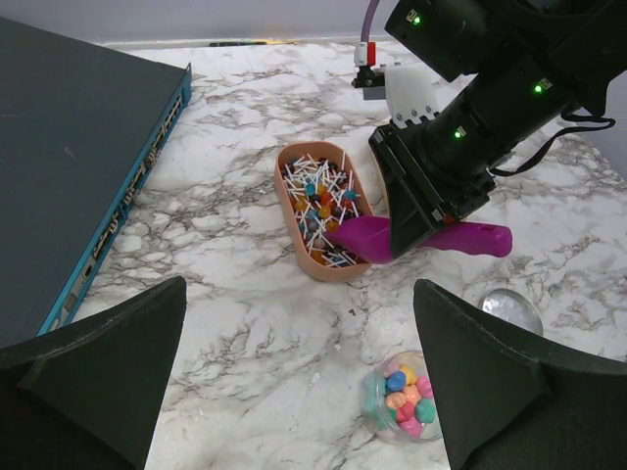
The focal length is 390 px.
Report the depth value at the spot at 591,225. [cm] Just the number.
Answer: 60.8
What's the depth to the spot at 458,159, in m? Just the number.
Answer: 0.287
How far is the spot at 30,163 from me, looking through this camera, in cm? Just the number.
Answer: 41.5
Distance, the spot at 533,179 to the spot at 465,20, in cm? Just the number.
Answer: 49.5
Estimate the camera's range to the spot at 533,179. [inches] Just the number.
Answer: 25.0
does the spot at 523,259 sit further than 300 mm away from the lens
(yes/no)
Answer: Yes
